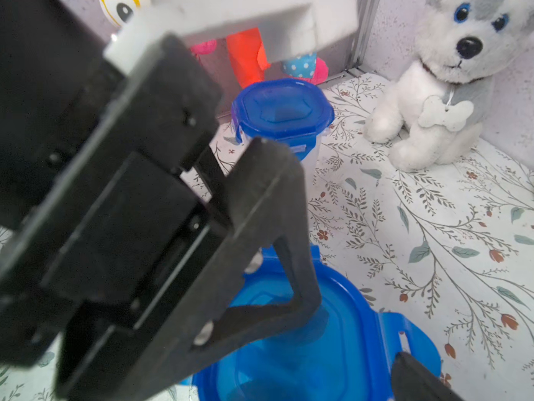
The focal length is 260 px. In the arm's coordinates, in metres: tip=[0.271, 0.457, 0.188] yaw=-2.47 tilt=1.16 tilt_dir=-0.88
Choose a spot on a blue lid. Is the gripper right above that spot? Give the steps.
Blue lid: pixel (283, 110)
Going straight down, the gripper lands at: (269, 381)
Error right in the picture ≈ 0.012 m
Error up in the picture ≈ 0.187 m
Picture right, in the arm's axes = (cos(yaw), sin(yaw)) = (cos(-2.47), sin(-2.47)) = (-0.783, -0.622)
Picture up, in the arm's axes = (-sin(yaw), cos(yaw)) = (0.622, -0.783)
Move = error right × picture right + error up × picture up = 0.012 × (-0.783, -0.622) + 0.187 × (0.622, -0.783) = (0.107, -0.154) m
Target = tip + move = (0.271, 0.457) + (0.107, -0.154) = (0.378, 0.303) m
Distance to move = √(0.107² + (-0.154)²) = 0.188 m
Lined up (within 0.02 m)? 0.188 ≥ 0.02, so no
